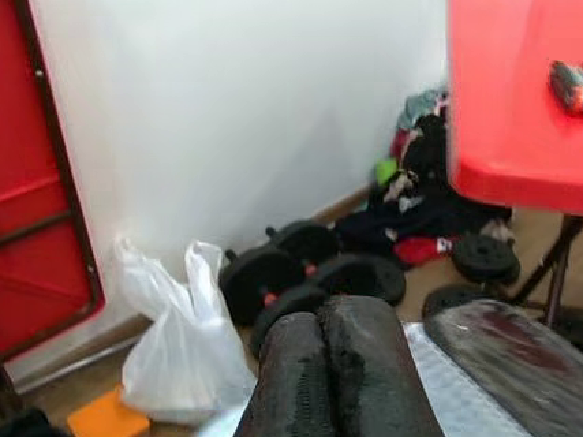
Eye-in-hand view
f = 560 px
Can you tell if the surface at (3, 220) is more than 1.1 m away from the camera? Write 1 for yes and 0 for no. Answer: 0
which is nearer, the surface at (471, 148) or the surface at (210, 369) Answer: The closer one is the surface at (471, 148).
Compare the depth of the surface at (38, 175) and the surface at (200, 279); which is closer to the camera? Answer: Should be the surface at (38, 175).
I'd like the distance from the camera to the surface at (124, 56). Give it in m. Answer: Approximately 0.981 m.
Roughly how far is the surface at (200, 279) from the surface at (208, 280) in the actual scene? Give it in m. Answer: About 0.016 m, straight-line.
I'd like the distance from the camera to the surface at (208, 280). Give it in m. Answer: It's roughly 1.038 m from the lens.
